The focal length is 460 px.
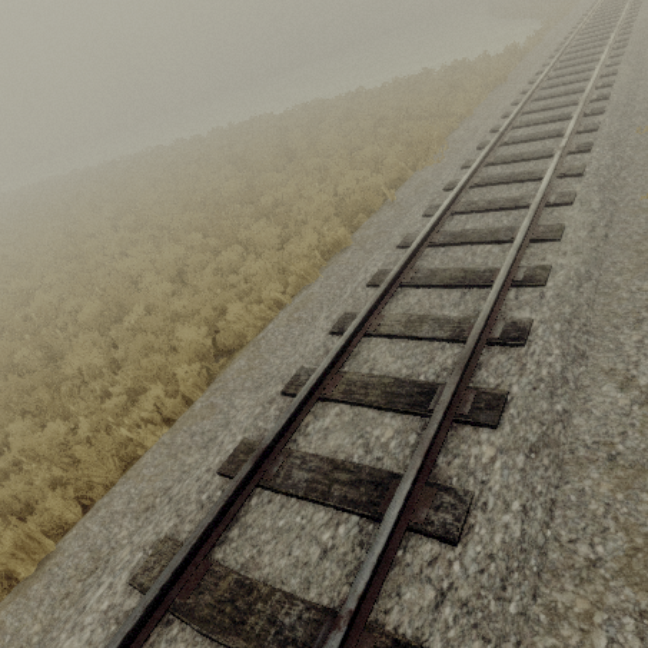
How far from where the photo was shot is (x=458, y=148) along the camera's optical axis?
1231 centimetres

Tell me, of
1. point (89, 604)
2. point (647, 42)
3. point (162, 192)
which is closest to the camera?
point (89, 604)

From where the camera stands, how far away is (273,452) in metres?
4.51

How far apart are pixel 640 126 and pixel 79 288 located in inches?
509

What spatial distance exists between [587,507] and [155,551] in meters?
3.64

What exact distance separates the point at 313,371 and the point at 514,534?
295cm

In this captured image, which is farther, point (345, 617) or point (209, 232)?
point (209, 232)

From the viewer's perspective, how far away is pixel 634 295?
5.27 meters

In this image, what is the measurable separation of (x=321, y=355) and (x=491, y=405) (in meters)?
2.34

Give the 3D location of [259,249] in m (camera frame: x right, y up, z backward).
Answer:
(-1.43, 1.60, -10.61)

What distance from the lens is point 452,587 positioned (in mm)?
2965

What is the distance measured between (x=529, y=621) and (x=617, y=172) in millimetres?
7944

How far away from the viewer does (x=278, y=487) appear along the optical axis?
415 centimetres

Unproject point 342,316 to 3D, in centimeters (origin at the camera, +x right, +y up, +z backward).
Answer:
(27, 6, -643)

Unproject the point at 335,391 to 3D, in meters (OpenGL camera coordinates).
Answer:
(0.14, -0.78, -5.09)

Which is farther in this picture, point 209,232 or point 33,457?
point 209,232

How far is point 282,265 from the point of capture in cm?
996

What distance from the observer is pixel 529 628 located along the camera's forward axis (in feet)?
9.02

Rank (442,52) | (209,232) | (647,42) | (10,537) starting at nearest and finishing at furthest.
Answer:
(10,537), (209,232), (647,42), (442,52)

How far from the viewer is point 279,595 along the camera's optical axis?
324 cm

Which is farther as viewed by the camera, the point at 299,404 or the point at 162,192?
the point at 162,192
